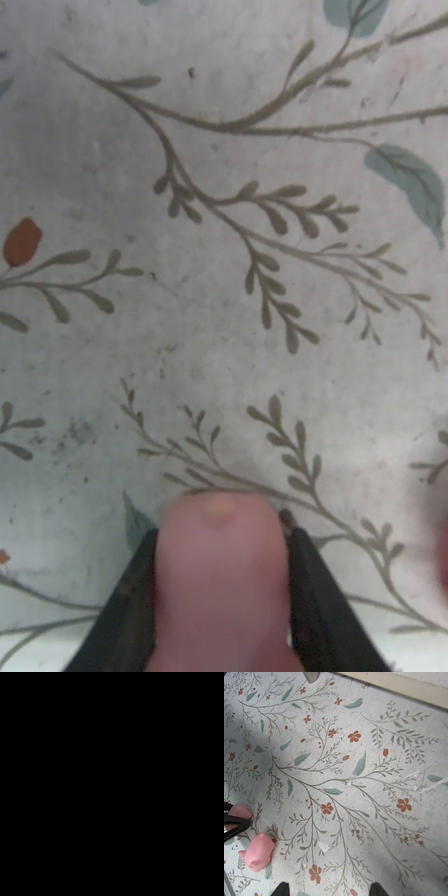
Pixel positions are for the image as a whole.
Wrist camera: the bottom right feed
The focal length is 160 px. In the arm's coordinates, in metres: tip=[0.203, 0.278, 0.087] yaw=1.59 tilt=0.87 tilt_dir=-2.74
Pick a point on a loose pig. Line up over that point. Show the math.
Loose pig: at (259, 852)
Where the gripper would land: (358, 876)
Gap right in the picture ≈ -0.120 m
Gap up in the picture ≈ 0.024 m
Picture right, in the arm's axes = (cos(yaw), sin(yaw)) = (cos(1.59), sin(1.59)) = (-0.019, 1.000)
Picture up, in the arm's axes = (-sin(yaw), cos(yaw)) = (-1.000, -0.019)
Move = gap right · picture right + gap up · picture up = -0.120 · (-0.019, 1.000) + 0.024 · (-1.000, -0.019) = (-0.022, -0.120) m
Goal = tip + move = (0.203, 0.278) + (-0.022, -0.120) = (0.181, 0.158) m
Length of the move = √((-0.022)² + (-0.120)²) = 0.122 m
Lined up before moving (within 0.02 m)? 0.122 ≥ 0.02, so no
